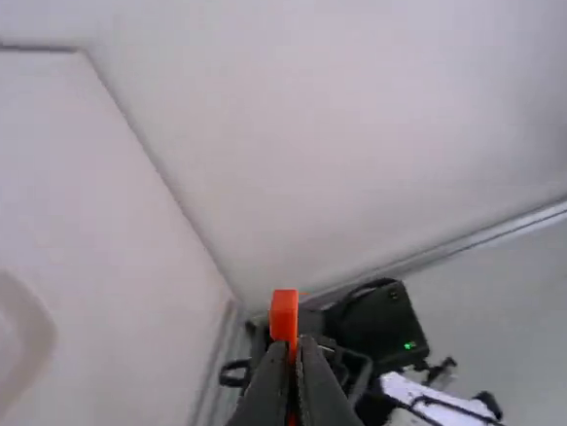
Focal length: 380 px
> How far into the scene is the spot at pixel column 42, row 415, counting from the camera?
Approx. 442 millimetres
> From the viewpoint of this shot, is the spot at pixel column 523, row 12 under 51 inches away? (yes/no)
Yes
